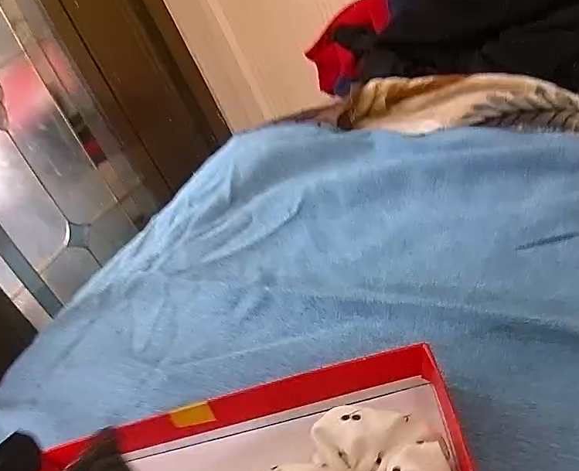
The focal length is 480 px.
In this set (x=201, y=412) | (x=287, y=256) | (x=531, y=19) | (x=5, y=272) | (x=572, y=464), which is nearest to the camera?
(x=572, y=464)

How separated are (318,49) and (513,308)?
25.25 inches

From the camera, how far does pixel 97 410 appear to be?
327 mm

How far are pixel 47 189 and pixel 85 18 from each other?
35.1cm

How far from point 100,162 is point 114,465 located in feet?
2.619

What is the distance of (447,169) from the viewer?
38.9 centimetres

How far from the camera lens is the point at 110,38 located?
0.866m

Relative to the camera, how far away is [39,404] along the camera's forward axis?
372 millimetres

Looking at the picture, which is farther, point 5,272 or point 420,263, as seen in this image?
point 5,272

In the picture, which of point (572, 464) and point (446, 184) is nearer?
point (572, 464)

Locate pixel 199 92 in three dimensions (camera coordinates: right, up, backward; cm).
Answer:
(-20.1, 32.8, -102.3)

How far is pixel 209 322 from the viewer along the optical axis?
36.1 centimetres

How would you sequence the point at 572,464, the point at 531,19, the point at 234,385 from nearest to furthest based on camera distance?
the point at 572,464, the point at 234,385, the point at 531,19

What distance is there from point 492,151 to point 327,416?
0.952ft

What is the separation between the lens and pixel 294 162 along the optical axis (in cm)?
50.0

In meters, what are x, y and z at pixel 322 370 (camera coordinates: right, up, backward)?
(0.017, -0.069, -0.234)

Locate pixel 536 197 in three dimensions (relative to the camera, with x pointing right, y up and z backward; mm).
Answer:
(185, 39, -331)

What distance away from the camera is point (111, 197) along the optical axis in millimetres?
908

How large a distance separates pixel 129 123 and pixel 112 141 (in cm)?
5.2

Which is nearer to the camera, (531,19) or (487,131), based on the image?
(487,131)

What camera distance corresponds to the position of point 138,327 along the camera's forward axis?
40.3 centimetres

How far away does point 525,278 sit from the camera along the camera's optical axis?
27.3 centimetres

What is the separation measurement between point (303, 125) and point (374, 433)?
420mm
